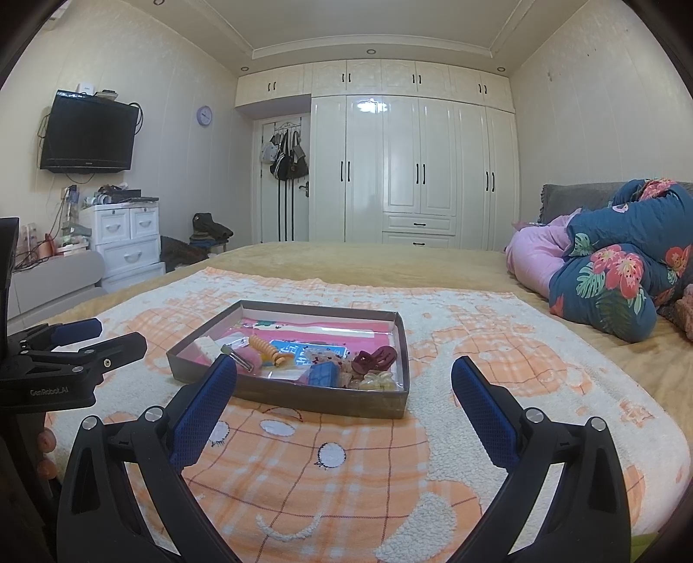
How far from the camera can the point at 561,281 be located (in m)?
0.528

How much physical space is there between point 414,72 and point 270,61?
166.7 centimetres

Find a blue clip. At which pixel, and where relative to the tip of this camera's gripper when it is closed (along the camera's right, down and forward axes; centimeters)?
[324, 373], offset (-2.3, 6.0, 14.9)

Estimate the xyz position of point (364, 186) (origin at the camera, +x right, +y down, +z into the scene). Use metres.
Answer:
(0.209, -1.029, 2.661)

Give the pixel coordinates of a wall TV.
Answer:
(88, 131)

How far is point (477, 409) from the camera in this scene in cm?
8.1

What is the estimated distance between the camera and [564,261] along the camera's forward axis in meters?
0.609

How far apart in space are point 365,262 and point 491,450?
1.097 metres

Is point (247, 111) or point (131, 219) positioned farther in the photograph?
point (247, 111)

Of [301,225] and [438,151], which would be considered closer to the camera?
[438,151]

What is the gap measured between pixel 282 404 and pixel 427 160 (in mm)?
2800

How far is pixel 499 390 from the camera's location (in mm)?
77

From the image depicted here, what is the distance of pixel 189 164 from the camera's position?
2050mm

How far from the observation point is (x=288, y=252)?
136.0 cm

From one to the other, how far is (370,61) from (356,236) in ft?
6.991

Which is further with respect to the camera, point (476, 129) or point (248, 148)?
point (248, 148)

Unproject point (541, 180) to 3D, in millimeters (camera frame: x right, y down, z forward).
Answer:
(1897, -1000, 1888)

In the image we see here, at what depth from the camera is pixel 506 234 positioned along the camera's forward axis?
98.70 inches

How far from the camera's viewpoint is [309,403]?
0.855ft
